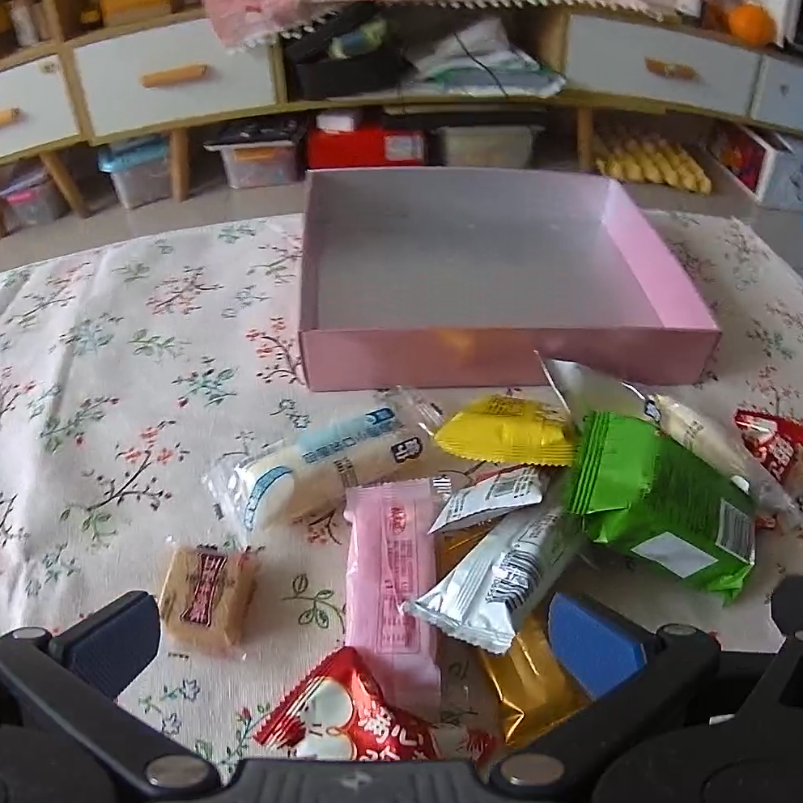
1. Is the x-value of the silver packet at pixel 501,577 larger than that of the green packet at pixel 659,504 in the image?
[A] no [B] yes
A
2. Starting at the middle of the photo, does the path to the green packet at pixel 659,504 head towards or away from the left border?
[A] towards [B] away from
B
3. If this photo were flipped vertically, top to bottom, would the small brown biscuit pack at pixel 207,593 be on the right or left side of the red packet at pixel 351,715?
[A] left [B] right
A
